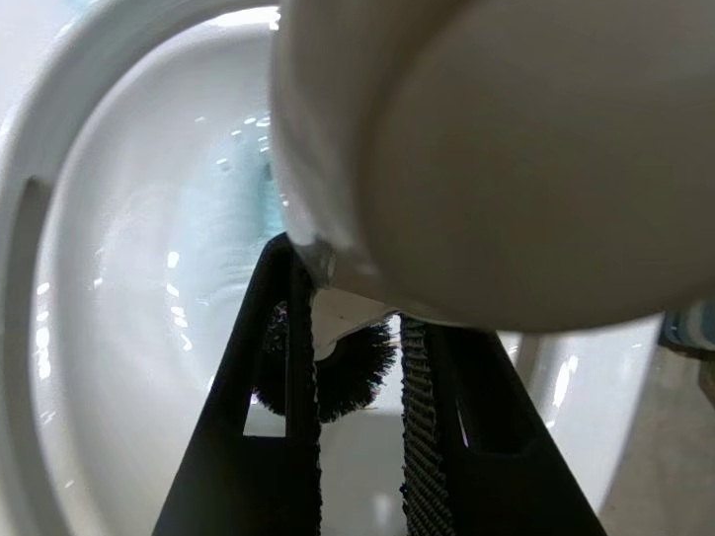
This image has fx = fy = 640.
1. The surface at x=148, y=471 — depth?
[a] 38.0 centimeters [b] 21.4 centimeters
a
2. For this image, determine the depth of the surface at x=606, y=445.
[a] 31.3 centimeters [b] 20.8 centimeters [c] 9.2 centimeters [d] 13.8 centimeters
a
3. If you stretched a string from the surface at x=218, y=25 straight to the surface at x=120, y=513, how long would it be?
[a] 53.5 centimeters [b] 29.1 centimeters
b
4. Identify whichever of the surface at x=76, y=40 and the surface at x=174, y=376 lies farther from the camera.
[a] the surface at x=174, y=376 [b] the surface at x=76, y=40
a
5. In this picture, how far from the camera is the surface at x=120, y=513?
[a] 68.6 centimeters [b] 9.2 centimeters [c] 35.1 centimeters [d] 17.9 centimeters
c
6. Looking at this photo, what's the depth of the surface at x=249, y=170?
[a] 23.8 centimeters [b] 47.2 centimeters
b
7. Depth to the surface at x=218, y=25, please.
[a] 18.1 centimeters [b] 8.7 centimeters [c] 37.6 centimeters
c
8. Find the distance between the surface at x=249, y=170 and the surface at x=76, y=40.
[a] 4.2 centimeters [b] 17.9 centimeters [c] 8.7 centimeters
b
